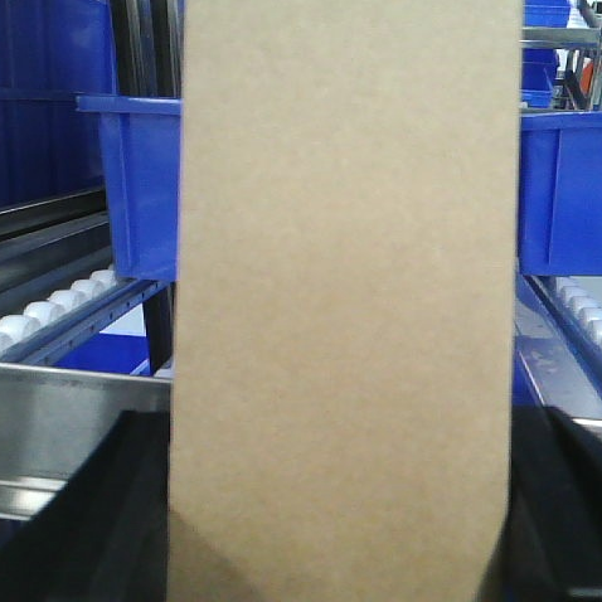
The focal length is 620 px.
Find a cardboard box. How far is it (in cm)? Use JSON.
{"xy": [352, 275], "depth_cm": 8.8}
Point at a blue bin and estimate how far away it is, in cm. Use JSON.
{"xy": [136, 188], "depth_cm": 59.7}
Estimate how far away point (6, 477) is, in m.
0.401
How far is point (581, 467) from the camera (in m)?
0.090
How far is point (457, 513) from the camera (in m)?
0.089
